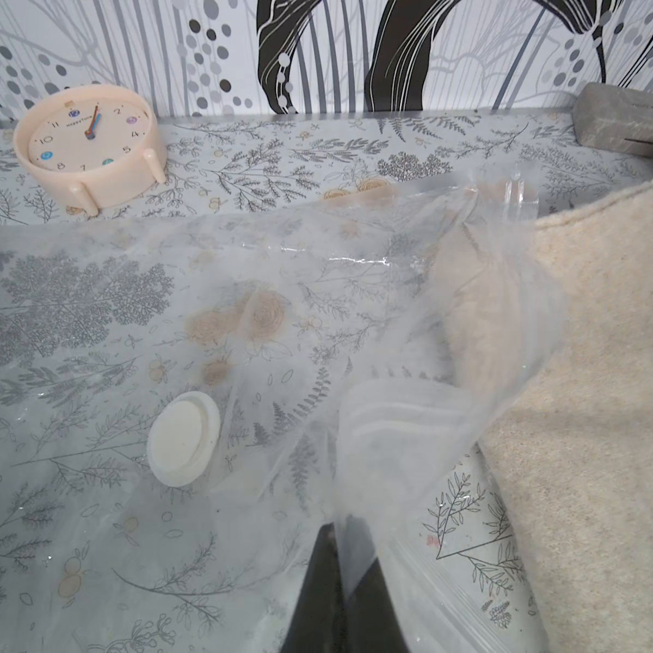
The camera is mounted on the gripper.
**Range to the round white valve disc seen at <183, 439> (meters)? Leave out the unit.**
0.266

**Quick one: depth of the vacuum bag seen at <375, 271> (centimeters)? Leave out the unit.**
33.4

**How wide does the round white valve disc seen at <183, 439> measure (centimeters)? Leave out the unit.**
5.0

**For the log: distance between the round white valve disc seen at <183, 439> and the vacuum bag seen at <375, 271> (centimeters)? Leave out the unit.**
20.3

